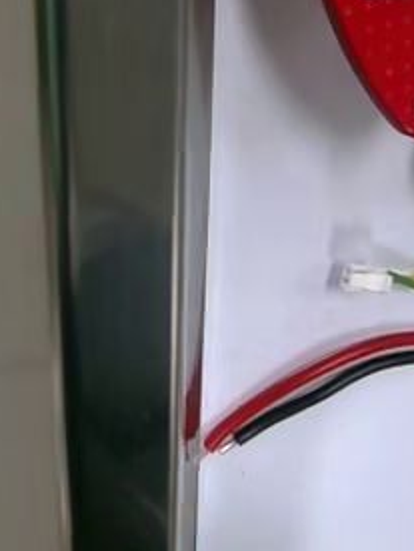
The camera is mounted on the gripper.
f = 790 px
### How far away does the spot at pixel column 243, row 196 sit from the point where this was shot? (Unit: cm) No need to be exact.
Its depth is about 13cm.

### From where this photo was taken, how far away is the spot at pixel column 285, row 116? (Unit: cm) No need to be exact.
That's 13cm.

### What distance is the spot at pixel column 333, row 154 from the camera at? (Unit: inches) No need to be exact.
5in, roughly.

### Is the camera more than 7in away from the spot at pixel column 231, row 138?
No.

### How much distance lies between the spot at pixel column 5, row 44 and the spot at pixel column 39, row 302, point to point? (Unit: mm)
Somewhere around 44mm.

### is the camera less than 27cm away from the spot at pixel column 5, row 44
Yes.

